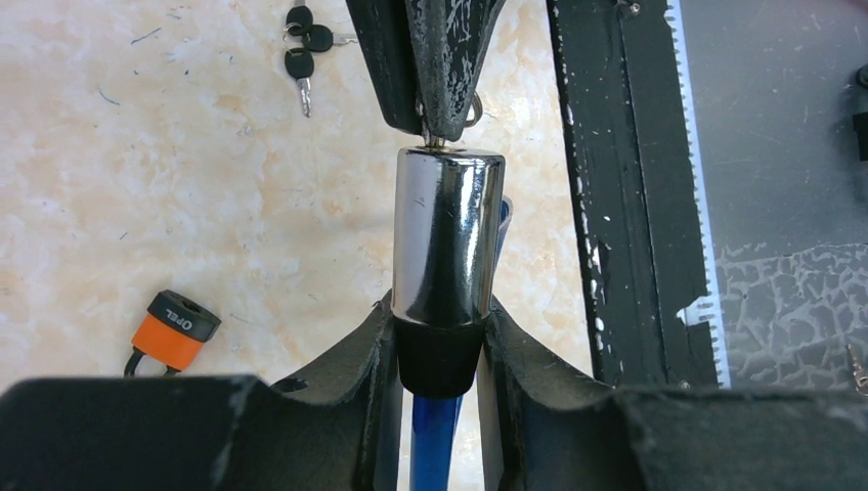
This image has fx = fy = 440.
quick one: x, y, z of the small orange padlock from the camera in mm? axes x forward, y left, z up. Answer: 307, 183, -55
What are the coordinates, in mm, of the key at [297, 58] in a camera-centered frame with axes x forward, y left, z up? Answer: 348, 114, 148
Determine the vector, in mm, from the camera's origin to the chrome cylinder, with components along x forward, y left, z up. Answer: 91, -2, 14
